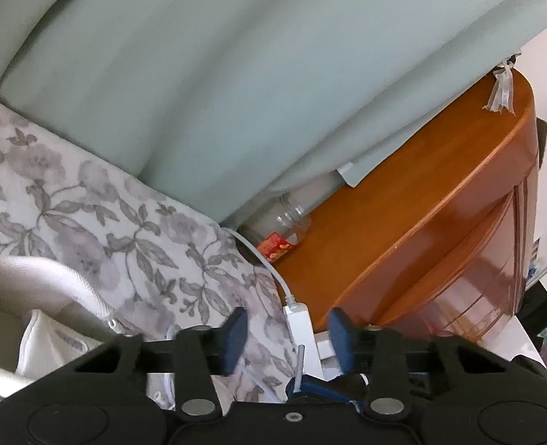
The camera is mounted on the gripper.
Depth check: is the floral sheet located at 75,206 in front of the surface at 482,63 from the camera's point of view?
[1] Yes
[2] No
1
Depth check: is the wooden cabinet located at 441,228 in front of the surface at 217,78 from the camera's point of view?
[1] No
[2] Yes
1
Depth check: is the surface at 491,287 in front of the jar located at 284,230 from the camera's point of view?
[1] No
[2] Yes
1
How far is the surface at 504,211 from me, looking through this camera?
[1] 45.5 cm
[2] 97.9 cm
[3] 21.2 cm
1
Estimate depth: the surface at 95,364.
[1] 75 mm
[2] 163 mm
1
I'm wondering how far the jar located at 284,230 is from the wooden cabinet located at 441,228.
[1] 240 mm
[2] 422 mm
1
